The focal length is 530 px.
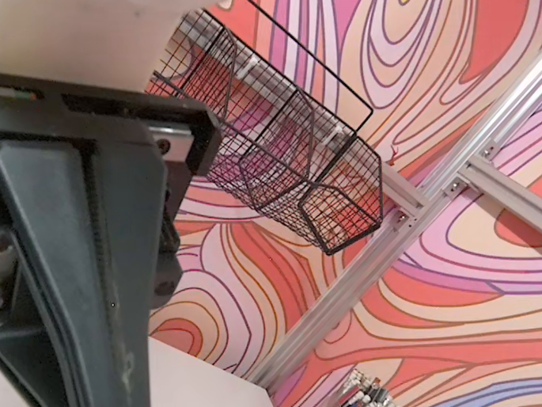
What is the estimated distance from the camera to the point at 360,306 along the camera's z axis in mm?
907

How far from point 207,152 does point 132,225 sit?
2.09 inches

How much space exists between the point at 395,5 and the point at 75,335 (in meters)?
0.72

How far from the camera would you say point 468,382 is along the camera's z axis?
0.74 meters

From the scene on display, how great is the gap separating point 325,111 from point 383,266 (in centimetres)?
28.5

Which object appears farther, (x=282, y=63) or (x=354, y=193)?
(x=354, y=193)

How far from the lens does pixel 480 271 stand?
2.639 feet

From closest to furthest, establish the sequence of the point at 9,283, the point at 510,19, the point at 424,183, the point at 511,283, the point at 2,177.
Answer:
1. the point at 2,177
2. the point at 9,283
3. the point at 511,283
4. the point at 510,19
5. the point at 424,183

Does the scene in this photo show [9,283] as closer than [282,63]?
Yes

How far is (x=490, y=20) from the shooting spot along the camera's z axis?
81.3cm

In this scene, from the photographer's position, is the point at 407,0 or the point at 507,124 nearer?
the point at 407,0

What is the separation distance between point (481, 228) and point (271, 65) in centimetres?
38.1

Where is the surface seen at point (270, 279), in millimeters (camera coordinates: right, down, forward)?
(-9, 116, 866)

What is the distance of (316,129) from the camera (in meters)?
0.76

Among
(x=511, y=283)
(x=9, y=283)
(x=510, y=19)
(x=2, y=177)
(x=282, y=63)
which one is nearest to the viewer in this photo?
(x=2, y=177)

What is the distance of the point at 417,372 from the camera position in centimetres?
78.9

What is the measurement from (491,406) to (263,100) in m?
0.46

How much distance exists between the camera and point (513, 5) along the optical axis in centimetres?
81.7

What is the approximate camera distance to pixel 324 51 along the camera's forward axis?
0.73 m

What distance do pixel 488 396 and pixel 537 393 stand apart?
53mm

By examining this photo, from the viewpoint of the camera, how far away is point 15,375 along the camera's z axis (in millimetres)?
130

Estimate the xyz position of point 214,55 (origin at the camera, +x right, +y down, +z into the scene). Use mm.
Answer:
(-74, -163, 654)

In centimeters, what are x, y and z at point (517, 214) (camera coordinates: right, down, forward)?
(30.9, 1.8, 78.6)
